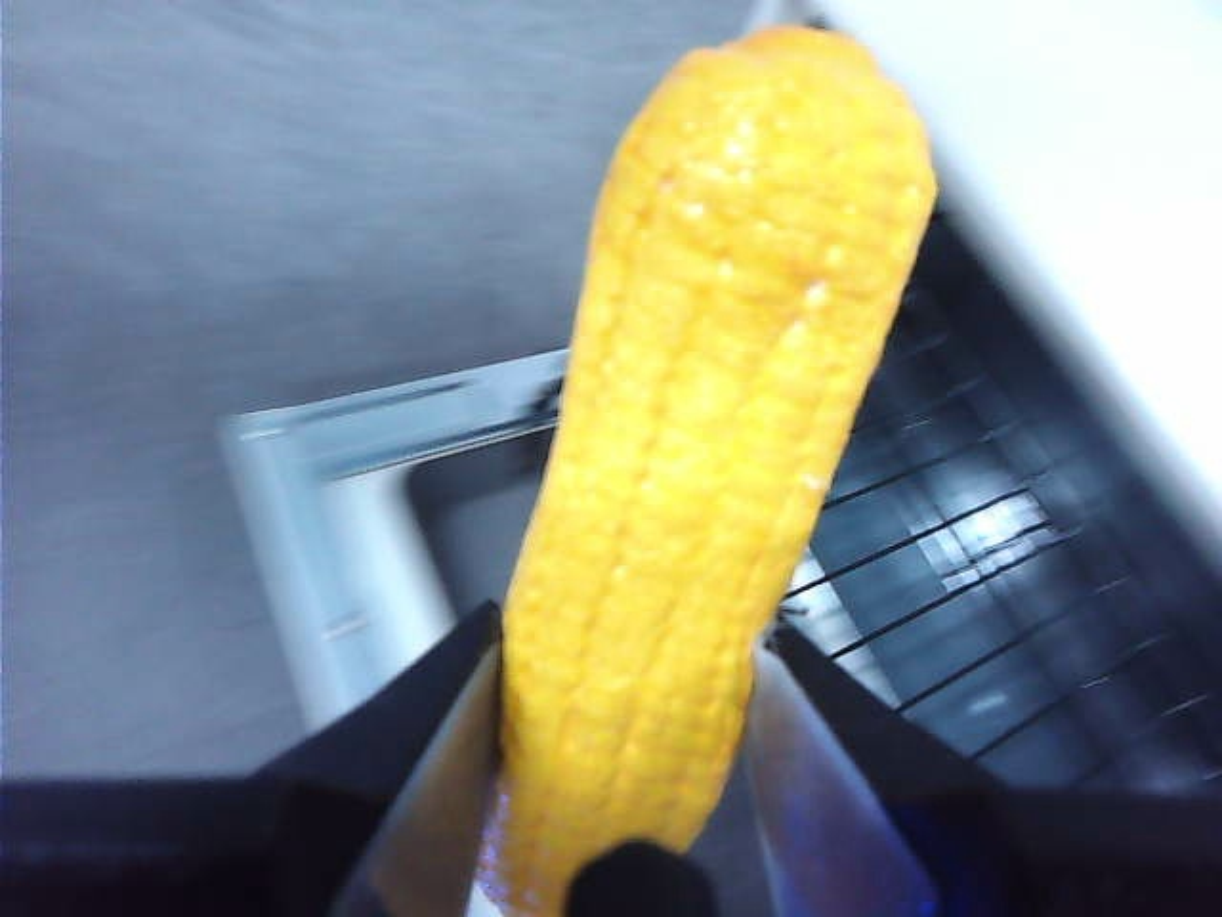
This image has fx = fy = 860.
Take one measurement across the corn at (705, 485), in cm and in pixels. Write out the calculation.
Real size ≈ 3.3 cm
Endpoints: (558, 434), (812, 522)
Size in pixels = √((812 - 558)² + (522 - 434)²) = 269 px
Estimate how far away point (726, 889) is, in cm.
30.5
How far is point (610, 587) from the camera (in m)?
0.104
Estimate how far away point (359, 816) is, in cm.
7.1
